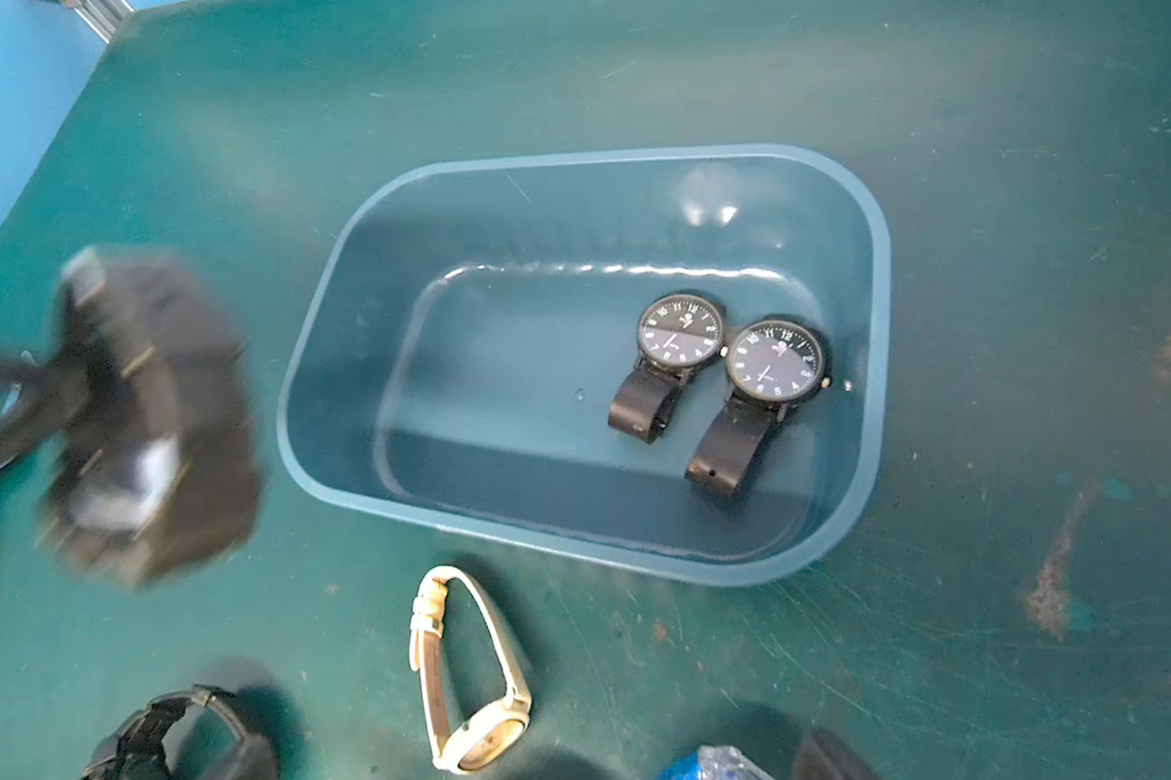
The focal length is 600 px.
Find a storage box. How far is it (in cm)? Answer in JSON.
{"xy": [880, 298], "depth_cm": 20.9}
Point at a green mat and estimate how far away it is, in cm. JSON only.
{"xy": [1054, 207], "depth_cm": 26.5}
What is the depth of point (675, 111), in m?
0.355
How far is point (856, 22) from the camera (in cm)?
33.5
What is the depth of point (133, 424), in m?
0.164
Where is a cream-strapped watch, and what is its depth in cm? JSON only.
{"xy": [470, 672], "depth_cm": 27.6}
